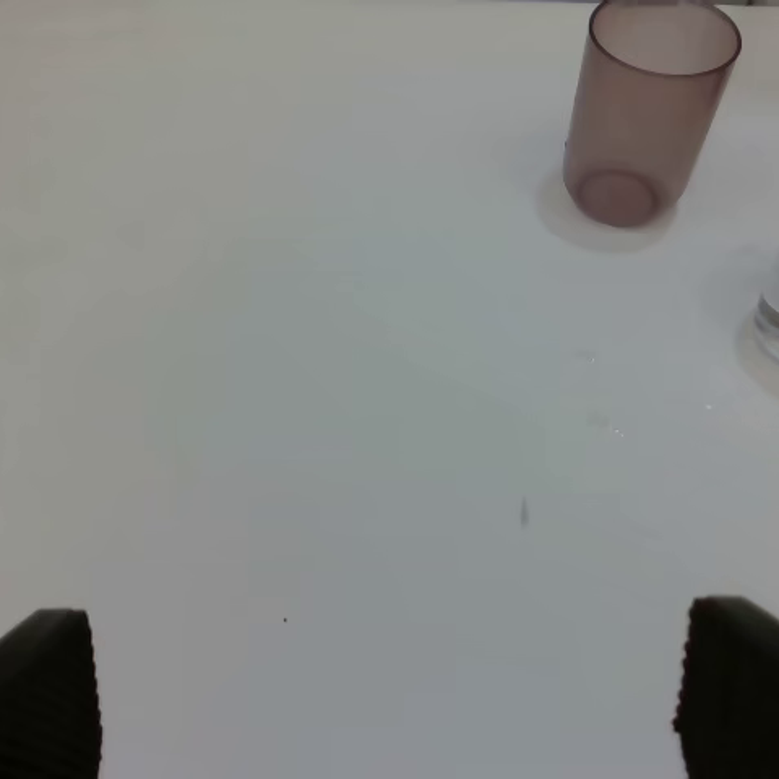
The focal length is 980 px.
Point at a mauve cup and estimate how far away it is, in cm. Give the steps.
Pixel: (656, 57)
Opposite edges: (575, 98), (710, 124)
Apparent size = √((710 - 575)² + (124 - 98)²) = 137 px
Actual size ≈ 5.9 cm
Depth = focal length · actual size / apparent size = 980 · 5.9 / 137 = 42.2 cm
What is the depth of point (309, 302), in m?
0.440
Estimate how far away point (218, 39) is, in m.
0.577
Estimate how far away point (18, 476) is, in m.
0.379
